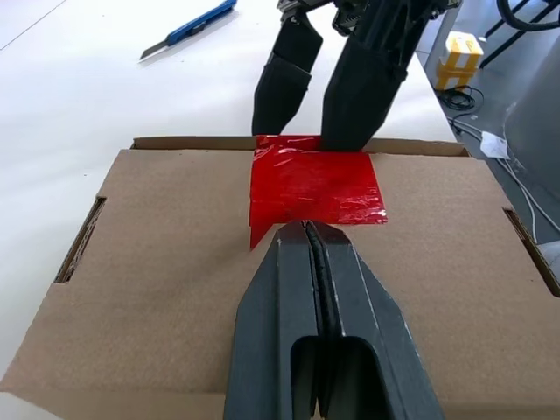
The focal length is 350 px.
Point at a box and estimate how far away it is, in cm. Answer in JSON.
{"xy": [129, 337], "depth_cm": 8.9}
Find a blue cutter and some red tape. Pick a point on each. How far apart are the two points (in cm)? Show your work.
Blue cutter: pixel (189, 30), depth ≈ 34.1 cm
Red tape: pixel (300, 183), depth ≈ 13.1 cm
Offset across the image ≈ 19.6 cm
Depth offset = 34.1 - 13.1 = 21.0 cm
Total distance = √(offset across the image² + depth offset²) = √(19.6² + 21.0²) = 28.7 cm
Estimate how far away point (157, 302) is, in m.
0.096
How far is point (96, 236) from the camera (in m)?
0.111
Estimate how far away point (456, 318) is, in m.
0.093
